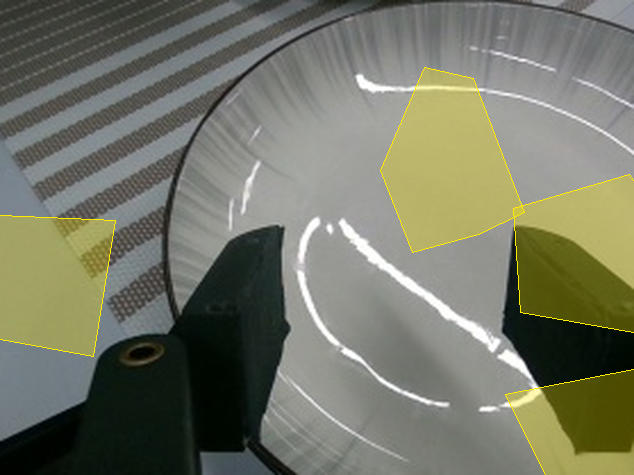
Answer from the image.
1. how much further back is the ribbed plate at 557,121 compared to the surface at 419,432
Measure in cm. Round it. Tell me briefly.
Around 5 cm deeper.
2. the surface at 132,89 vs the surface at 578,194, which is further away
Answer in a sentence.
I'd go with the surface at 132,89.
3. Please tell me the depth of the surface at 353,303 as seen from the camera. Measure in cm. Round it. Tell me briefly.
Roughly 15 cm.
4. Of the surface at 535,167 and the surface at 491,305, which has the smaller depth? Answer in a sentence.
That's the surface at 491,305.
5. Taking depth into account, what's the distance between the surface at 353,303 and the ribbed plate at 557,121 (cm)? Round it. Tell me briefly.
approx 10 cm
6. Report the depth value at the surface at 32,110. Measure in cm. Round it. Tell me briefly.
Around 23 cm.
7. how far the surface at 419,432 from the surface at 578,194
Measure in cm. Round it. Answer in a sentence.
I get 10 cm.
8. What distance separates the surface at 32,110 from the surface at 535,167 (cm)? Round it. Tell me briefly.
About 22 cm.
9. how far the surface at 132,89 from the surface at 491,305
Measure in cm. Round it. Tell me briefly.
Close to 19 cm.
